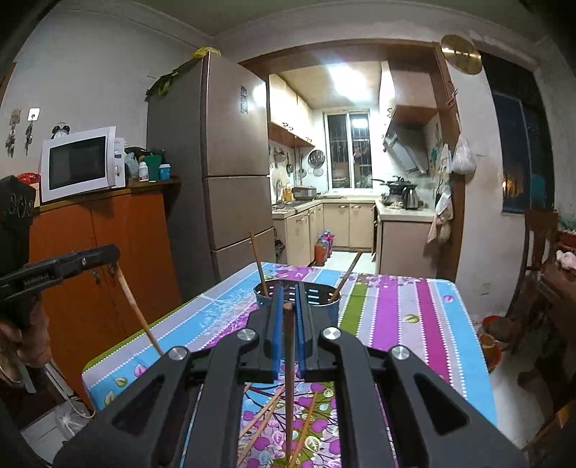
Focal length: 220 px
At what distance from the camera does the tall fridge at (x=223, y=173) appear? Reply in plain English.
The camera is 102.4 centimetres from the tall fridge at (x=223, y=173).
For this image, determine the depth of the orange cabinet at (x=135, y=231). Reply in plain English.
The depth is 82.9 centimetres.
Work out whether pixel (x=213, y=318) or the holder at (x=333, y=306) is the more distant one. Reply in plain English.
Pixel (x=213, y=318) lies farther out.
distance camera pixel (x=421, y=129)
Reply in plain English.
Looks like 180.6 centimetres.
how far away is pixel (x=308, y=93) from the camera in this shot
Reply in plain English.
About 259.5 centimetres.
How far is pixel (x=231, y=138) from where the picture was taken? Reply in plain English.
Depth: 104.1 centimetres.
